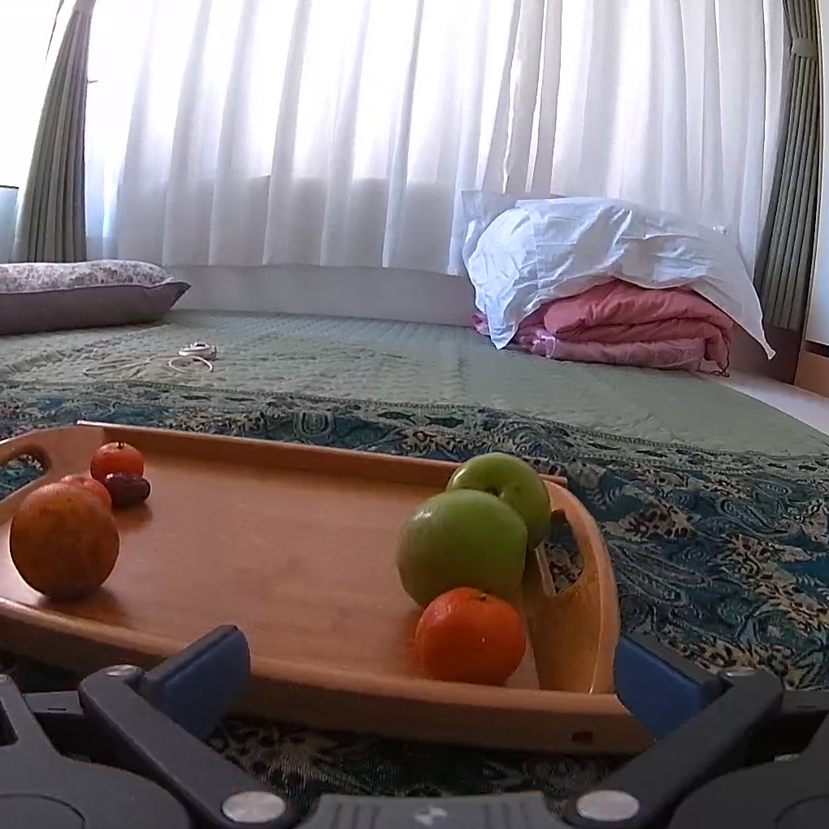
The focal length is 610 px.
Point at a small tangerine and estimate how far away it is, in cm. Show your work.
Location: (471, 636)
Opposite edges: (415, 629), (526, 640)
Size in pixels = sqrt((526 - 415)^2 + (640 - 629)^2) = 112 px
True size: about 4.2 cm
Distance = focal length * true size / size in pixels = 610 * 4.2 / 112 = 22.9 cm
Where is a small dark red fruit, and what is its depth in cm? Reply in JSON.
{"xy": [126, 488], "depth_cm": 33.3}
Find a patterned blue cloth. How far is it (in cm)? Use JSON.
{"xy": [766, 555], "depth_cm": 37.1}
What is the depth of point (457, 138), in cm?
150.1
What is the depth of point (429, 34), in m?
1.382
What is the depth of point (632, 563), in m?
0.351
